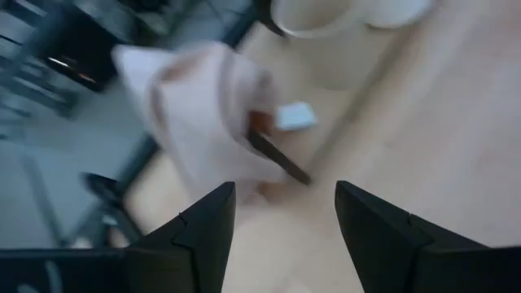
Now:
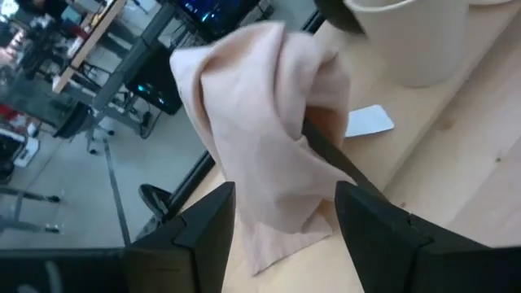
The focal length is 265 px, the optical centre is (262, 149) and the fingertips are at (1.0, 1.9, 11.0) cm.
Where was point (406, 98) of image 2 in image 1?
[324, 96]
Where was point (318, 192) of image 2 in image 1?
[257, 178]
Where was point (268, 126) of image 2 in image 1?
[218, 131]
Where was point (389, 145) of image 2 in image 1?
[311, 133]
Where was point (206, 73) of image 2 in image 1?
[163, 83]
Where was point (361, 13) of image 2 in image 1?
[291, 35]
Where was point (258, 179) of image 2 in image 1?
[211, 170]
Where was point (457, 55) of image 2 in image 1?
[358, 66]
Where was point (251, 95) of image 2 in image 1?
[204, 106]
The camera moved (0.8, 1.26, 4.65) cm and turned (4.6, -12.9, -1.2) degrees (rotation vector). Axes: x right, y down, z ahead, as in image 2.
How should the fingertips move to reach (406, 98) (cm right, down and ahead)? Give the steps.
Match in image 1: (324, 96)
Lens distortion: small, but the shift is too small to rely on once the turn is undone
Depth by eye ≈ 25.1 cm
Right of the camera ≈ 13.8 cm
Down from the camera ≈ -4.9 cm
Offset = (right, down, depth) - fingertips = (13.8, -4.9, 25.1) - (1.0, 1.9, 11.0) = (12.8, -6.8, 14.1) cm
Between the fingers? no
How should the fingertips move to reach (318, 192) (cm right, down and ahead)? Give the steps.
Match in image 1: (257, 178)
Lens distortion: small
Corrected for the turn = (257, 178) rotated by (-4.6, 12.9, 1.2) degrees = (317, 201)
Disparity in y = 201 - 192 = 9 px, too small to triangulate
Depth by eye ≈ 14.0 cm
Right of the camera = (x - centre x) * depth / focal length = (318 - 262) * 14.0 / 265 = 3.0 cm
Down from the camera = (y - centre y) * depth / focal length = (192 - 149) * 14.0 / 265 = 2.3 cm
Offset = (right, down, depth) - fingertips = (3.0, 2.3, 14.0) - (1.0, 1.9, 11.0) = (2.0, 0.4, 3.0) cm
Between the fingers? no
